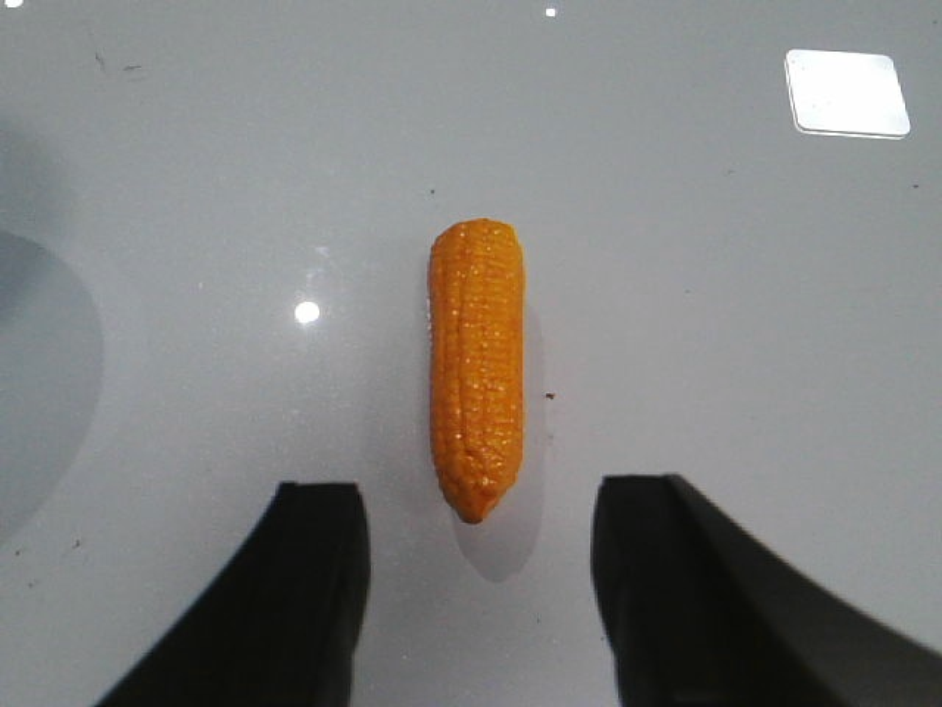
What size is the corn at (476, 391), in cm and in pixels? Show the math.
Actual span ≈ 13.3 cm
Endpoints: (476, 220), (476, 522)
Span in pixels = 522 − 220 = 302 px
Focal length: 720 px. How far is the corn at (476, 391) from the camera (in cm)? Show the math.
Depth = focal length × actual span ÷ span in pixels = 720 × 13.3 ÷ 302 = 31.7 cm
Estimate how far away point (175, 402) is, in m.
0.327
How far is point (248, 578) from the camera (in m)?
0.089
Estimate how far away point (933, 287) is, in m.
0.365
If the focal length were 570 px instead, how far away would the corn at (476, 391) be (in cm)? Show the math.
Depth = focal length × actual span ÷ span in pixels = 570 × 13.3 ÷ 302 = 25.1 cm
